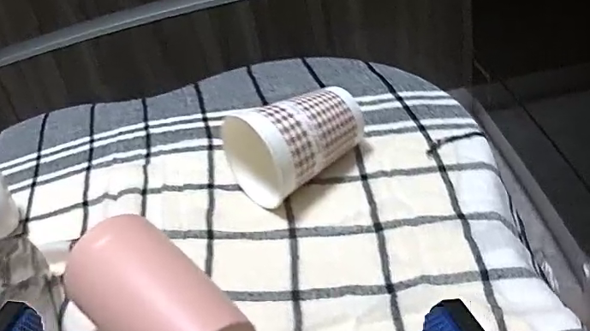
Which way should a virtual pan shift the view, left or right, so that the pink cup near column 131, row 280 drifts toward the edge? Right
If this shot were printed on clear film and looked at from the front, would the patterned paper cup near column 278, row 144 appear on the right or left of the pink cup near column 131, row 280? Right
